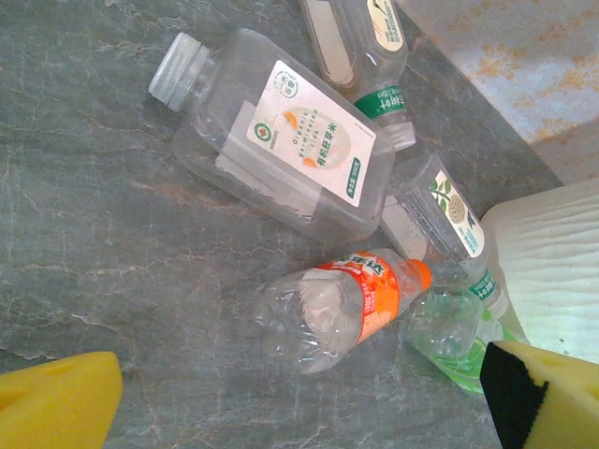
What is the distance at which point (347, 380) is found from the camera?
27.9 cm

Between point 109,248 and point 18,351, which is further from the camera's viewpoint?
point 109,248

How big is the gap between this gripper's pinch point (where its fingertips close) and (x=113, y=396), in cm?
4.9

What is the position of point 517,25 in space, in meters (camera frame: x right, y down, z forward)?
(0.235, -0.212, 0.386)

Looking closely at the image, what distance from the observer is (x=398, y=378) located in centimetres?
30.8

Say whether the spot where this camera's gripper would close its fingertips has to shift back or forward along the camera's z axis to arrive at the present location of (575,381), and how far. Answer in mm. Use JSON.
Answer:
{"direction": "back", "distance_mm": 27}

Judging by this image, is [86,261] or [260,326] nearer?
[86,261]

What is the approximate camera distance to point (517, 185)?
0.483m

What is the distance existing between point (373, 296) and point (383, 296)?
0.033ft

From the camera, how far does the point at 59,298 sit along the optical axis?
186mm

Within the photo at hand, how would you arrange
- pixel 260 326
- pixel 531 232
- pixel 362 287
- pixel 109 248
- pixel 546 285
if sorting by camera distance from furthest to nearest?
pixel 531 232
pixel 546 285
pixel 260 326
pixel 362 287
pixel 109 248

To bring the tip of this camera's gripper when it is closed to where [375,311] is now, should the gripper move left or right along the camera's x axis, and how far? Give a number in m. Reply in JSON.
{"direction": "right", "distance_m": 0.049}

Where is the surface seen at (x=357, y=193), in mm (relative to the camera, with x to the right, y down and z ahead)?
(41, -21, 241)

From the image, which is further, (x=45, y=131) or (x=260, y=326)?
(x=260, y=326)

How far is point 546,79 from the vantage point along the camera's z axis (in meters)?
0.430

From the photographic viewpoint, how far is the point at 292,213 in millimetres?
240

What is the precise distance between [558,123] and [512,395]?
52.9 cm

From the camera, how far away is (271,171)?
0.209 meters

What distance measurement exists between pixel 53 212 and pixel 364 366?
9.35 inches

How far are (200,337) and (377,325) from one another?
0.112 metres

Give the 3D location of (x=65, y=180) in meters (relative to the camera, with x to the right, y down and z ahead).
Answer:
(-0.123, -0.024, 0.196)

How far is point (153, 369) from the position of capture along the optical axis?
20.5cm

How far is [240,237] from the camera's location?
0.811 ft

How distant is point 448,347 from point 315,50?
10.36 inches

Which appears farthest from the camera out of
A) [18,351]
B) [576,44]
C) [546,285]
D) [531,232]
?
[576,44]

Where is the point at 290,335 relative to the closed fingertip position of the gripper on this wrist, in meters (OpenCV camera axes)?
(-0.004, 0.027, 0.112)

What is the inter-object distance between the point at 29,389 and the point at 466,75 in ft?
1.688
